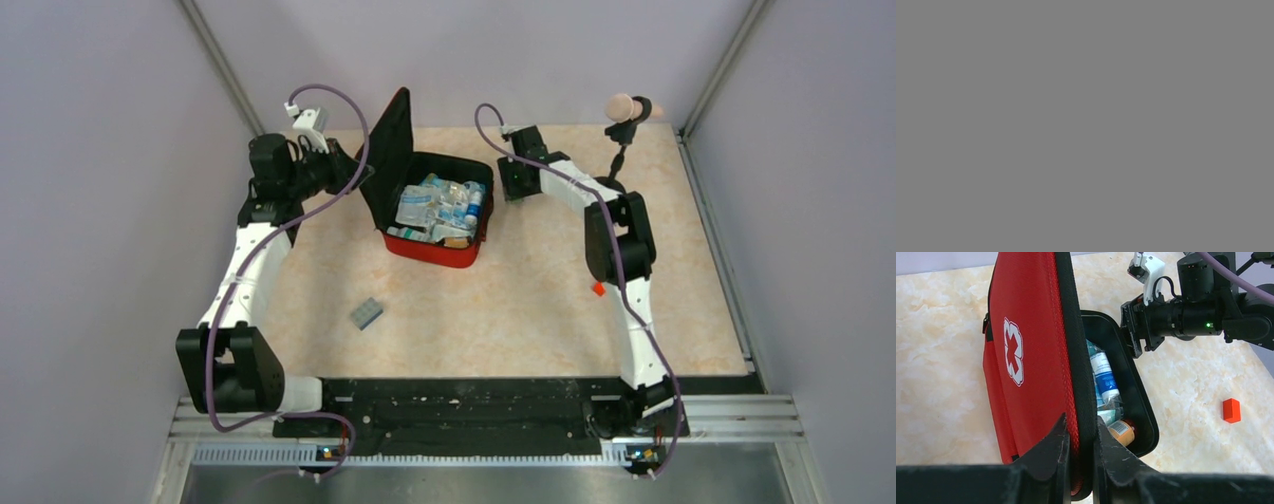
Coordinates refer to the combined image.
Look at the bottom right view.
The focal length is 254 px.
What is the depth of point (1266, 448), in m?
0.605
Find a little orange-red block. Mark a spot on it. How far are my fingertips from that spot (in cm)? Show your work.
Where the fingertips would meet: at (1081, 422), depth ~ 14.9 cm
Little orange-red block: at (1230, 411), depth ~ 57.9 cm
Ahead = object depth - fingertip depth = 57.9 - 14.9 = 43.0 cm
Right of the fingertips ~ 34.5 cm
Down from the fingertips ~ 3.1 cm
Total distance = sqrt(ahead**2 + right**2 + down**2) = sqrt(43.0**2 + 34.5**2 + 3.1**2) = 55.2 cm
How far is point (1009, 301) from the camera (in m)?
0.173
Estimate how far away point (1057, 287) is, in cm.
12.4
